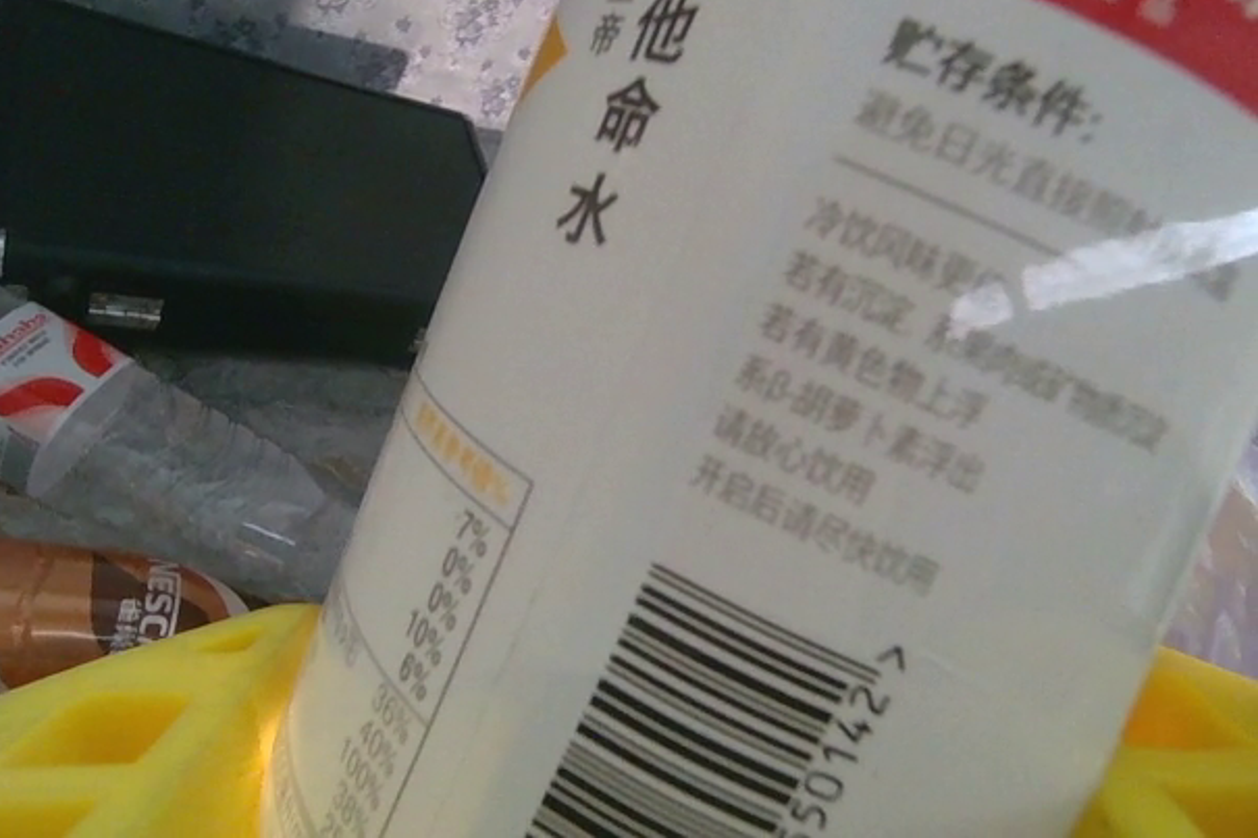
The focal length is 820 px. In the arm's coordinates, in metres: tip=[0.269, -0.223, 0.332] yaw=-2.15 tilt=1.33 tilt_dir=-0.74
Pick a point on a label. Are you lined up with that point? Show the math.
Label: pixel (822, 298)
Where the gripper would land if it went straight down: (614, 647)
Error right in the picture ≈ -0.020 m, after correcting for the viewing angle (in raw pixels, the point is right of the landing spot)
Error up in the picture ≈ -0.006 m, after correcting for the viewing angle (in raw pixels, the point is above the landing spot)
Picture right, in the arm's axes = (cos(yaw), sin(yaw)) = (cos(-2.15), sin(-2.15)) = (-0.547, -0.837)
Picture up, in the arm's axes = (-sin(yaw), cos(yaw)) = (0.837, -0.547)
Move = error right · picture right + error up · picture up = -0.020 · (-0.547, -0.837) + (-0.006) · (0.837, -0.547) = (0.006, 0.020) m
Goal = tip + move = (0.269, -0.223) + (0.006, 0.020) = (0.275, -0.203) m
Length of the move = √(0.006² + 0.020²) = 0.021 m
Lined up (within 0.02 m)? 0.021 ≥ 0.02, so no
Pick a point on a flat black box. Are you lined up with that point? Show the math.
Flat black box: pixel (219, 194)
Where the gripper would land if it went straight down: (614, 647)
Error right in the picture ≈ -0.103 m
Error up in the picture ≈ 0.332 m
Picture right, in the arm's axes = (cos(yaw), sin(yaw)) = (cos(-2.15), sin(-2.15)) = (-0.547, -0.837)
Picture up, in the arm's axes = (-sin(yaw), cos(yaw)) = (0.837, -0.547)
Move = error right · picture right + error up · picture up = -0.103 · (-0.547, -0.837) + 0.332 · (0.837, -0.547) = (0.334, -0.095) m
Goal = tip + move = (0.269, -0.223) + (0.334, -0.095) = (0.603, -0.318) m
Length of the move = √(0.334² + (-0.095)²) = 0.347 m
Lined up (within 0.02 m)? 0.347 ≥ 0.02, so no
